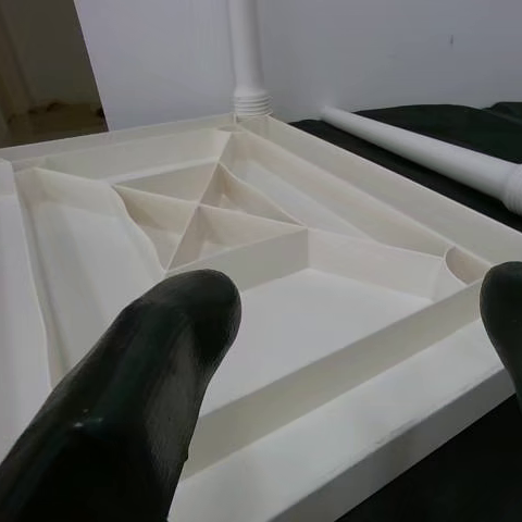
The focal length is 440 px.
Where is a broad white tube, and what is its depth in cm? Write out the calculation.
Position in the image: (252, 100)
Opposite edges: (232, 58), (260, 57)
Apparent size = √((260 − 232)² + (58 − 57)²) = 28 px
Real size ≈ 3.5 cm
Depth = focal length × real size ÷ apparent size = 440 × 3.5 ÷ 28 = 55.0 cm
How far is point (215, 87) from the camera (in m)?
0.588
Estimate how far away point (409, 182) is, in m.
0.357
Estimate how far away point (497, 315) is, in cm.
9.5
